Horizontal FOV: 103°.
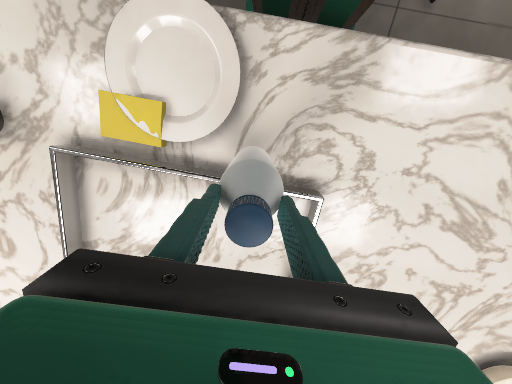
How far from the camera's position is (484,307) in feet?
1.725

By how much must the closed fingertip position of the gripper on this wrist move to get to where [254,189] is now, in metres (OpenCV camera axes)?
(0.005, -0.011, -0.037)

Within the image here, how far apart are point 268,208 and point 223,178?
0.074 meters

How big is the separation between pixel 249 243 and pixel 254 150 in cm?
17.7

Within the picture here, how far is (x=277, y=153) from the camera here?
441 millimetres

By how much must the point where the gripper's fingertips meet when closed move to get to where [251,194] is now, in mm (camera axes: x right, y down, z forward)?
(3, -7, -44)

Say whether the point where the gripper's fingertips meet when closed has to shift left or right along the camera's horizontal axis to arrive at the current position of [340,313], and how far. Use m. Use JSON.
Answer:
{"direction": "right", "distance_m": 0.033}

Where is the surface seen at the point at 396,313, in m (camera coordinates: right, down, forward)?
(0.048, 0.042, 0.070)

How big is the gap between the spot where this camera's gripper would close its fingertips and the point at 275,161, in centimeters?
25.5

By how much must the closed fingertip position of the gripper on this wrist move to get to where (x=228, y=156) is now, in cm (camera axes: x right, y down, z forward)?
(-5.4, -8.7, 24.1)

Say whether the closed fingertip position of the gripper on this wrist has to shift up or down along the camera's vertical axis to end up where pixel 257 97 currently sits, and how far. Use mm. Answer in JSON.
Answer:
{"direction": "up", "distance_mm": 199}

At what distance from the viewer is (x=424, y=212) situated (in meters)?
0.460

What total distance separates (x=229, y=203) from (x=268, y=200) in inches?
1.35

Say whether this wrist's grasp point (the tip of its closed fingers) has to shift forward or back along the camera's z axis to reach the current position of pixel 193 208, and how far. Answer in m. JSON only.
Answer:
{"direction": "back", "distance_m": 0.068}

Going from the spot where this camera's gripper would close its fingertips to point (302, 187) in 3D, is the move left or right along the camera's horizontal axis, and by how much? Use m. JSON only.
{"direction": "right", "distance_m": 0.111}

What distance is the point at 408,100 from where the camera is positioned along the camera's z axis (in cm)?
39.6

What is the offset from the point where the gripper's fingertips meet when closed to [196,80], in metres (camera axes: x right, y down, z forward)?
(-0.111, -0.228, 0.194)

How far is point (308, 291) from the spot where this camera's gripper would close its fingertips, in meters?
0.140

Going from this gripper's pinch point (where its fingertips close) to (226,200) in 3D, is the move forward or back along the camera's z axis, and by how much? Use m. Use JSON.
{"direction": "back", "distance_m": 0.022}

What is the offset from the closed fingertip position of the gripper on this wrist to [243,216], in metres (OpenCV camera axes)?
(-0.002, 0.008, -0.070)
